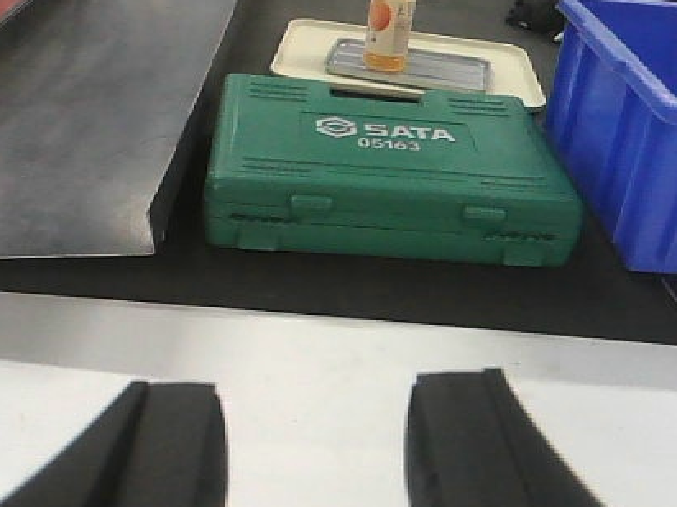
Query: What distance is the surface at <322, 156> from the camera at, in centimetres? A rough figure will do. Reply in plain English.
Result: The surface at <322, 156> sits 76 centimetres from the camera.
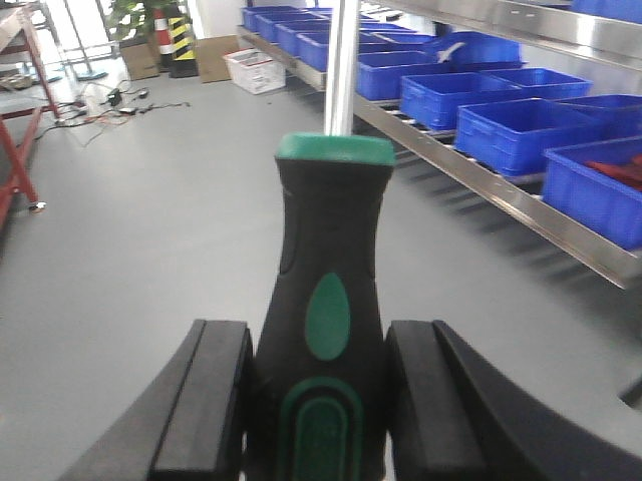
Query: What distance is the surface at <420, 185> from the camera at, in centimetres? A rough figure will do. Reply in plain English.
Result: The surface at <420, 185> sits 240 centimetres from the camera.
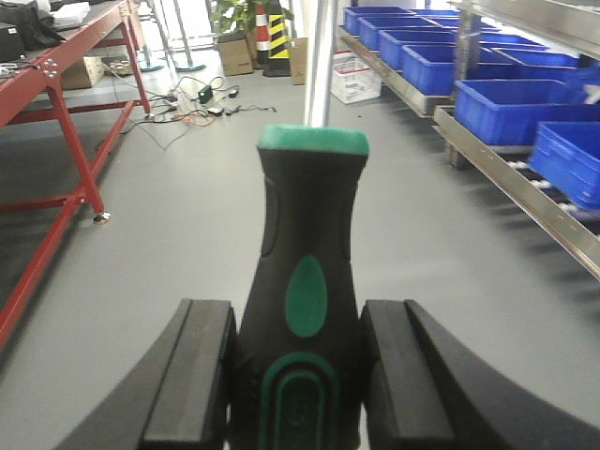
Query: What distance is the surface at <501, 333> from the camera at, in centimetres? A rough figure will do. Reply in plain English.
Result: The surface at <501, 333> sits 149 centimetres from the camera.
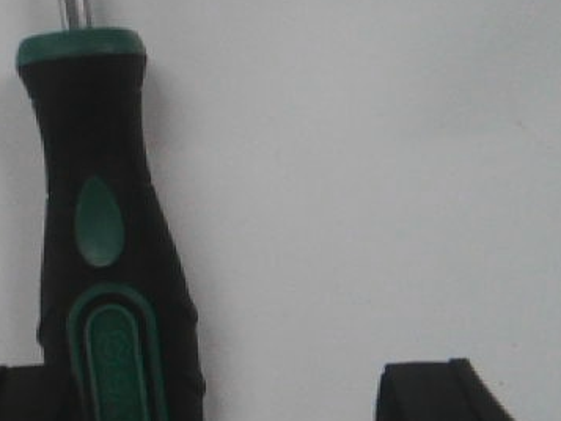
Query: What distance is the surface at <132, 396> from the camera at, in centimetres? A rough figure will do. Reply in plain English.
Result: The surface at <132, 396> sits 15 centimetres from the camera.
